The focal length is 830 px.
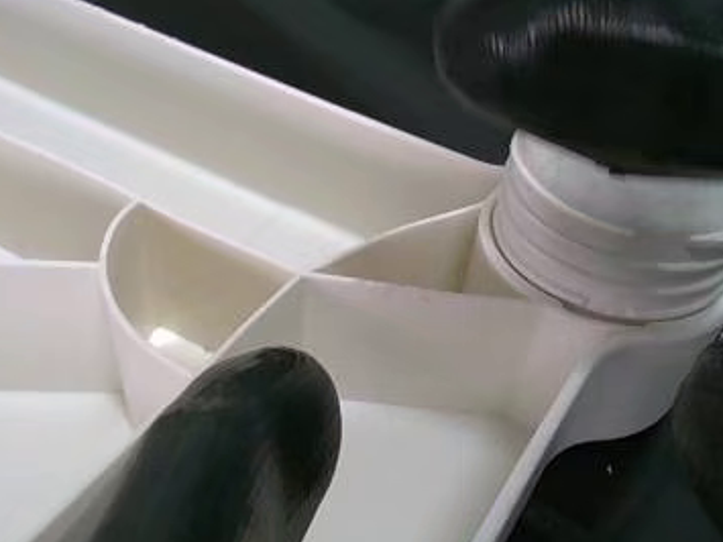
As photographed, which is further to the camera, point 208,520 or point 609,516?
point 609,516

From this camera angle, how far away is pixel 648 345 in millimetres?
162

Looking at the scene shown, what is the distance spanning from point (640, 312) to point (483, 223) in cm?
3.7

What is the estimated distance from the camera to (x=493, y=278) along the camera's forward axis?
169mm

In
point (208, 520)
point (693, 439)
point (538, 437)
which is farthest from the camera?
point (538, 437)

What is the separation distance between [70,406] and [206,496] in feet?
0.386

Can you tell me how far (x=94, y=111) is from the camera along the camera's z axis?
24.1 centimetres

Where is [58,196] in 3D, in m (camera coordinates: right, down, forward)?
(-0.067, -0.016, 0.193)

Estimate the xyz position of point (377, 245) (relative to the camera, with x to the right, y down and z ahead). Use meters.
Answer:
(0.004, -0.005, 0.178)

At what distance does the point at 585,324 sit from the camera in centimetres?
16.2

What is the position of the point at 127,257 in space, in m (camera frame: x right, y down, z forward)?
(-0.047, -0.002, 0.174)

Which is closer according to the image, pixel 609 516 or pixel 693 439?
pixel 693 439

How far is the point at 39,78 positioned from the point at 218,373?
0.618 feet

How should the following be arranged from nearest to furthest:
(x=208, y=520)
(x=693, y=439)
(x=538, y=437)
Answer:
1. (x=208, y=520)
2. (x=693, y=439)
3. (x=538, y=437)

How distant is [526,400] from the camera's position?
0.576ft

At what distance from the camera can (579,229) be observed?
153mm

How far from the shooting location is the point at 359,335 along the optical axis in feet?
0.568

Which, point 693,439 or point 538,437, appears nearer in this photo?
point 693,439

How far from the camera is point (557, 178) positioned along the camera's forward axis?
152 mm

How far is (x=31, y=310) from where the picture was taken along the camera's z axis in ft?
0.548

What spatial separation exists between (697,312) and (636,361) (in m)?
0.016

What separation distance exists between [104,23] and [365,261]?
0.104 m

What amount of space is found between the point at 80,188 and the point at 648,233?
121 millimetres
